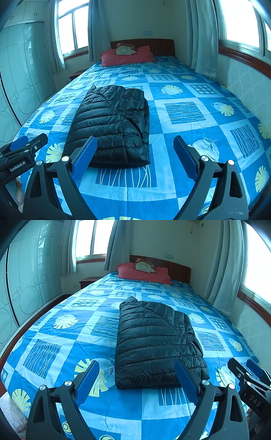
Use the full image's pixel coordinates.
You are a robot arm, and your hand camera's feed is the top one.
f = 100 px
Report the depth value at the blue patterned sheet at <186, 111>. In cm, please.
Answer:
Approximately 42.8 centimeters.
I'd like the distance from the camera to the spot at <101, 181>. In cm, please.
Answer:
It's 21.2 centimeters away.
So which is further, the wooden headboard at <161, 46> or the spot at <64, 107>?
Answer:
Probably the wooden headboard at <161, 46>.
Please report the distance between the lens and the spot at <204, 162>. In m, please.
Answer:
Roughly 0.064 meters.
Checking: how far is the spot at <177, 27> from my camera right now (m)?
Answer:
Depth: 1.231 meters.
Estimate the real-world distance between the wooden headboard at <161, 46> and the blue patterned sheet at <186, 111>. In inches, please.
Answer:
About 66.2 inches apart.
